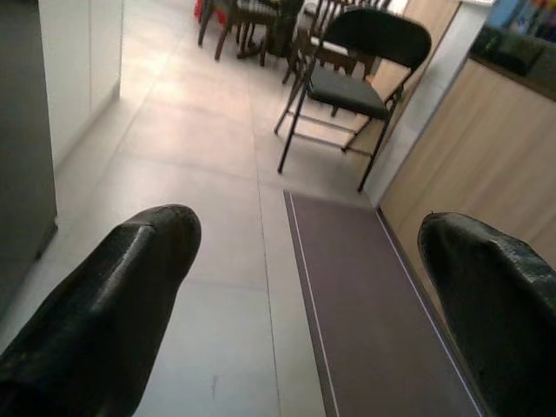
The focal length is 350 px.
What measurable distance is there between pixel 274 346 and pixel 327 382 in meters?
0.164

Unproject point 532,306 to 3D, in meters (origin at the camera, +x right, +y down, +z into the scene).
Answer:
(0.045, 0.018, 0.062)

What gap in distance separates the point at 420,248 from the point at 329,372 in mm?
934

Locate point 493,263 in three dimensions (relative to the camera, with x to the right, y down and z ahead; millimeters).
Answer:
(44, 12, 72)

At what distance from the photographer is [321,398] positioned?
0.872 metres

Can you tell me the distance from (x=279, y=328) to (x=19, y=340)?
985 mm

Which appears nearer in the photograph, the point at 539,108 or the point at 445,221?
the point at 445,221

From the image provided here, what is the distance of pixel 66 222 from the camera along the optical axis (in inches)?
41.64

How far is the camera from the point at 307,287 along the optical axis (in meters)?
1.140

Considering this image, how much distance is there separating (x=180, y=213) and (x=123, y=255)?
0.028 m

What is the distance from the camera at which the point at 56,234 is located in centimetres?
101.5

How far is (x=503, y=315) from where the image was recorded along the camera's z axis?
2.69 inches

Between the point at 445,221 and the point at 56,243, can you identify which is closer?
the point at 445,221

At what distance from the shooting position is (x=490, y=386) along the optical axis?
0.074 m

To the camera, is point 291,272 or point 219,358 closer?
point 219,358

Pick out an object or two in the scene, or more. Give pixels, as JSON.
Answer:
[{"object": "wooden counter", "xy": [470, 174]}]

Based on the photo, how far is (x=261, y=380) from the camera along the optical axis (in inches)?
33.90

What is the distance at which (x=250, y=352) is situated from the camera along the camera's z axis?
0.908 metres
